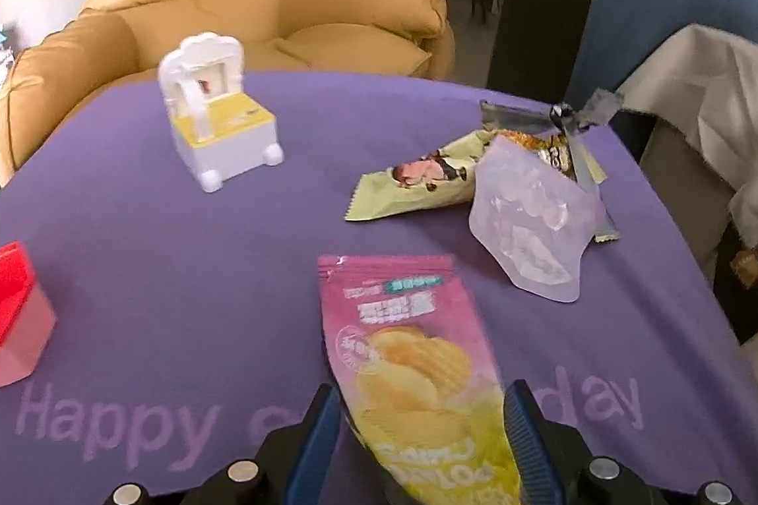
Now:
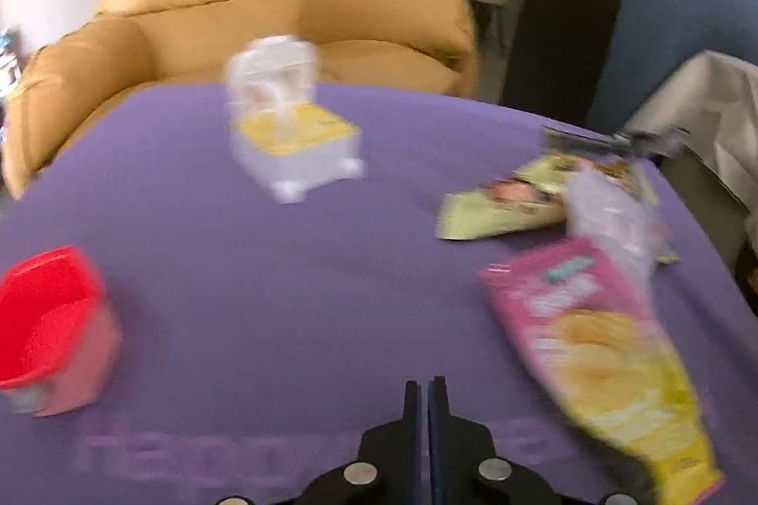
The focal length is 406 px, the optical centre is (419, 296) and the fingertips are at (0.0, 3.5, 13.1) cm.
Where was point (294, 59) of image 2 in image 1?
[219, 54]
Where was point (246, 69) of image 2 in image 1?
[171, 68]
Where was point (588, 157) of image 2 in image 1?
[525, 130]
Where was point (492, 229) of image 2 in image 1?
[395, 209]
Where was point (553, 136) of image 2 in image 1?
[489, 111]
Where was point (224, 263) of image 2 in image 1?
[147, 250]
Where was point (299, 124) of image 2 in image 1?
[214, 118]
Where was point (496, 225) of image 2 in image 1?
[400, 205]
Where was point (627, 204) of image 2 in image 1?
[552, 180]
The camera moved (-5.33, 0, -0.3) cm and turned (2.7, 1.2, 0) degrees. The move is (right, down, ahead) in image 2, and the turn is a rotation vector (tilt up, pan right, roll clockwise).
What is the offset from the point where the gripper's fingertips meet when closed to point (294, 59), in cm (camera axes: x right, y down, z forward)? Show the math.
Same point in image 1: (219, 54)
Lens distortion: too large to triangulate
Depth by eye ≈ 21.2 cm
Right of the camera ≈ -7.7 cm
Down from the camera ≈ -14.7 cm
From the fingertips = (right, down, depth) - fingertips = (-7.7, -14.7, 21.2) - (0.0, 3.5, 13.1) = (-7.7, -18.2, 8.1) cm
Would closing now pinch that exact spot? no
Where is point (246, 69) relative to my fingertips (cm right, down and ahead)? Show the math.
Same point in image 1: (171, 68)
Lens distortion: too large to triangulate
Depth by eye ≈ 19.1 cm
Right of the camera ≈ -9.9 cm
Down from the camera ≈ -13.0 cm
From the fingertips = (right, down, depth) - fingertips = (-9.9, -13.0, 19.1) - (0.0, 3.5, 13.1) = (-9.9, -16.5, 6.0) cm
Would closing now pinch that exact spot? no
